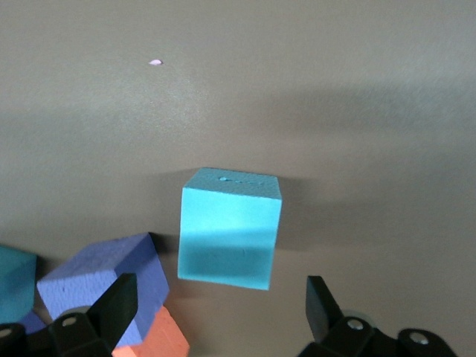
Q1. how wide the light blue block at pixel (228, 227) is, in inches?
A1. 2.3 inches

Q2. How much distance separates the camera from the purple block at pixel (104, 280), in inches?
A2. 7.5 inches

